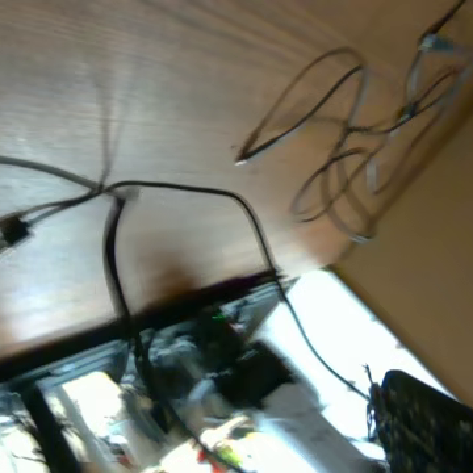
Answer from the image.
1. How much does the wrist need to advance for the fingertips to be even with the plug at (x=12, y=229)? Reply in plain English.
To be level with the plug at (x=12, y=229), the gripper must still advance 18.4 centimeters.
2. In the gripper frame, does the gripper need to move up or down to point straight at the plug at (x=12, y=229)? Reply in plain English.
In the gripper's own frame, the vertical direction toward the plug at (x=12, y=229) is down.
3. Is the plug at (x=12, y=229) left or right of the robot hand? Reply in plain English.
With respect to the fingers, the plug at (x=12, y=229) is located on the left.
